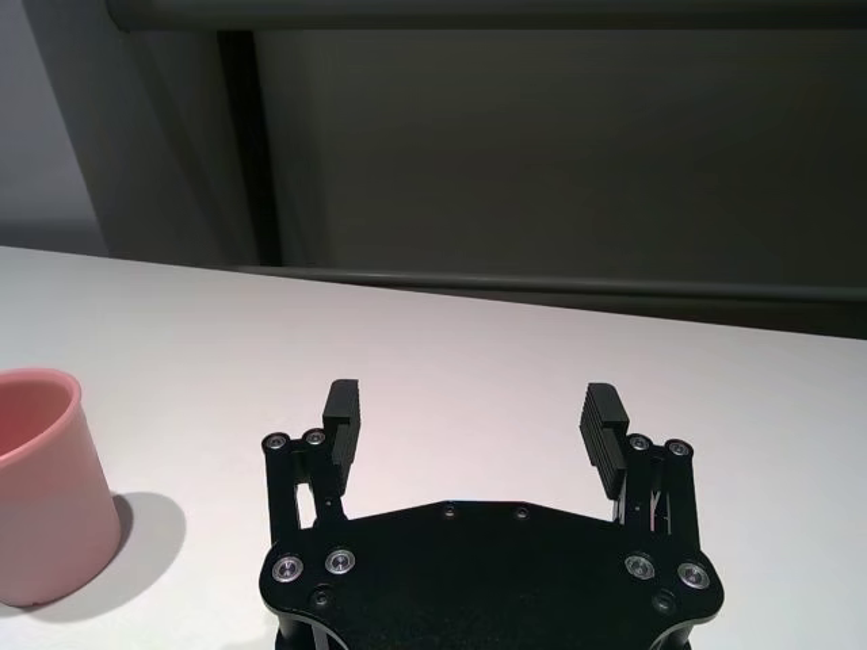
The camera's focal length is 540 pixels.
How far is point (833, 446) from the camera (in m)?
0.312
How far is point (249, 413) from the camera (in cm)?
33.9
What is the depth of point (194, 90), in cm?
78.7
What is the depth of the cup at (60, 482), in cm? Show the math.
Actual span ≈ 9.8 cm
Endpoints: (60, 371), (60, 596)
Apparent span = 596 − 371 = 225 px
Distance from the camera = focal length × actual span ÷ apparent span = 540 × 9.8 ÷ 225 = 23.5 cm
